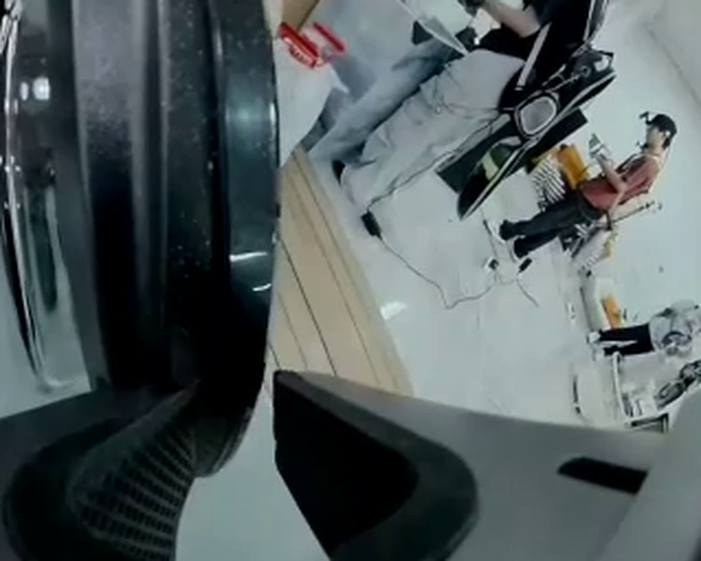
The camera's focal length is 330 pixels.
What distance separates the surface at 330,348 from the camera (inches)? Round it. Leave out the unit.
42
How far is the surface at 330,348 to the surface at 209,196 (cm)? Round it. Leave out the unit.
103
